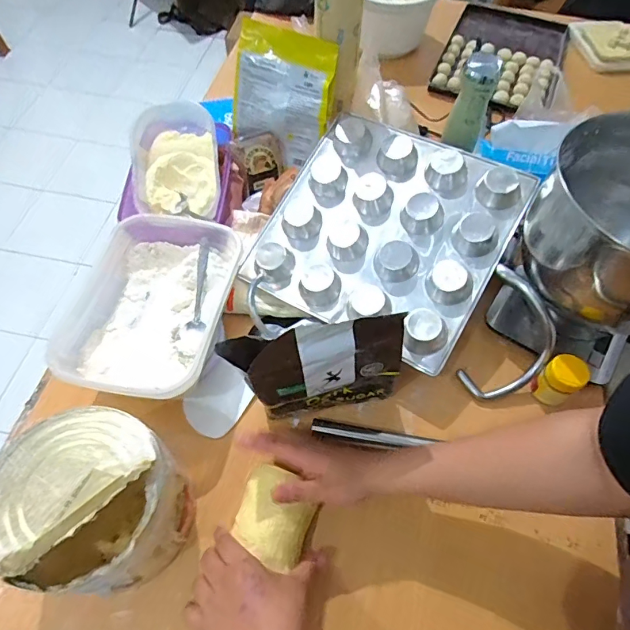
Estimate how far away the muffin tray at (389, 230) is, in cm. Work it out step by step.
Endpoints: (278, 203), (488, 283)
Real size ≈ 30.1 cm
Size in pixels = √((488 − 278)² + (283 − 203)²) = 225 px
Focal length ≈ 460 px
Depth = focal length × real size ÷ size in pixels = 460 × 30.1 ÷ 225 = 61.5 cm
